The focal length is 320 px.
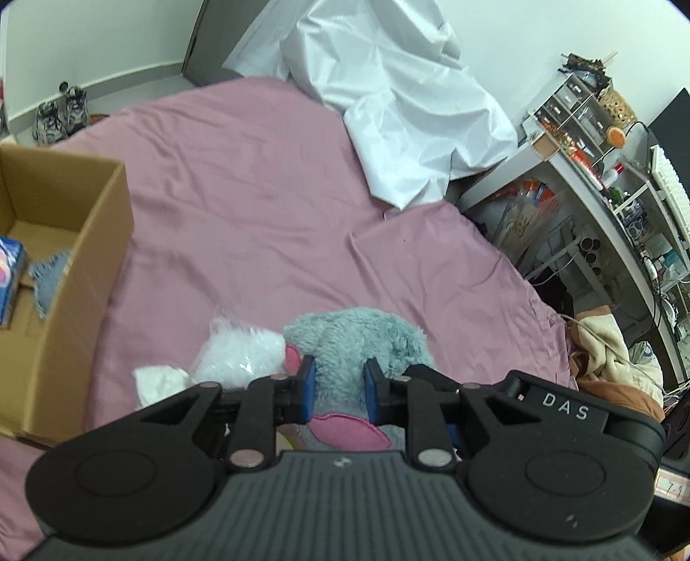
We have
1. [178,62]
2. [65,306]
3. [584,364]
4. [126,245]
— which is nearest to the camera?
[65,306]

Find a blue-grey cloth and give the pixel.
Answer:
[52,276]

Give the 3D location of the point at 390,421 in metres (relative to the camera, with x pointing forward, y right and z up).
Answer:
(0.098, 0.016, -0.044)

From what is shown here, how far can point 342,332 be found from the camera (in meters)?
0.156

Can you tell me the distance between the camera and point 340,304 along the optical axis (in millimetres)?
318

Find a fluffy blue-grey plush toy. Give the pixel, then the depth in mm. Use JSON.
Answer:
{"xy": [371, 337], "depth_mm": 159}

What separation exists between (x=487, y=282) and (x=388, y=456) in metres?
0.458

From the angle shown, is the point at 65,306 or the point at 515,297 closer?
the point at 65,306

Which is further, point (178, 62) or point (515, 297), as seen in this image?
point (178, 62)

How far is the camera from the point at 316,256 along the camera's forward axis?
340 mm

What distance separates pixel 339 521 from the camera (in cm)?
4.3

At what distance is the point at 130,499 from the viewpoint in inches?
1.58

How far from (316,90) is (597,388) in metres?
0.747

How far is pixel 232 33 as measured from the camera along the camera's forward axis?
97.6 cm

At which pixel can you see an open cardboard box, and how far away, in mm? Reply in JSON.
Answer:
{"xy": [86, 242], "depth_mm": 149}

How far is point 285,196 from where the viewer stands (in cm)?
36.9

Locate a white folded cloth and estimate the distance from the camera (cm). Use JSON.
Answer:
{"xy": [158, 380], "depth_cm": 18.6}

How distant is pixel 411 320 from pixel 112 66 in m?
1.469

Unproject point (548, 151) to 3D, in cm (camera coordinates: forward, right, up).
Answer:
(43.6, 36.0, 23.7)

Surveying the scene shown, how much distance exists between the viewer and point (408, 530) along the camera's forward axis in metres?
0.041

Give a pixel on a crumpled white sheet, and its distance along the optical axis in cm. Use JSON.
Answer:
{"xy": [401, 108], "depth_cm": 58.5}

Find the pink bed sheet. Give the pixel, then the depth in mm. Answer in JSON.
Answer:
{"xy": [259, 194], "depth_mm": 351}

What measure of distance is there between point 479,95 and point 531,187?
1.130ft
